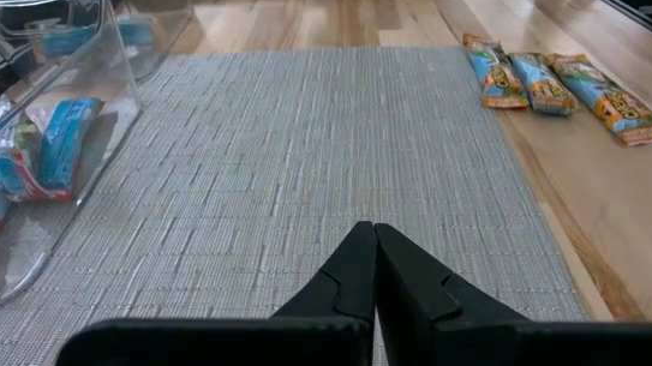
Query: If I'm looking through this camera, how far away is the point at 608,310?
a: 7.5 in b: 12.5 in
Result: a: 7.5 in
Query: Is the point at 606,154 farther from the camera than the point at 537,61, or is it the other way around?
a: the point at 606,154 b: the point at 537,61
Result: b: the point at 537,61
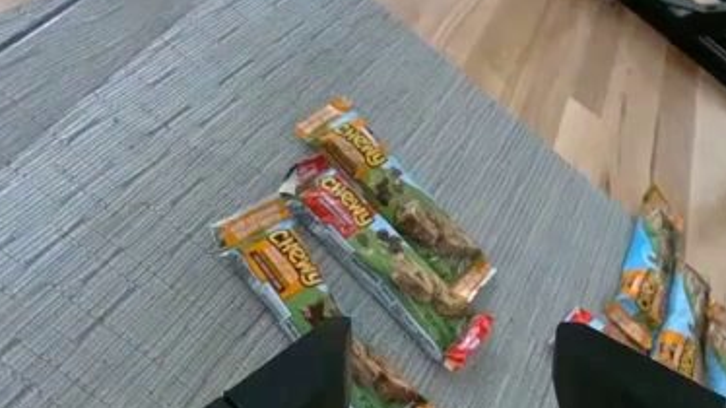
Query: If I'm looking through this camera, how far away is the point at 321,189?
a: 9.2 in b: 18.9 in c: 13.2 in
Result: c: 13.2 in
Query: Is the point at 210,37 farther from the camera than the point at 266,210, or is it the other way around?
a: the point at 210,37 b: the point at 266,210
Result: a: the point at 210,37
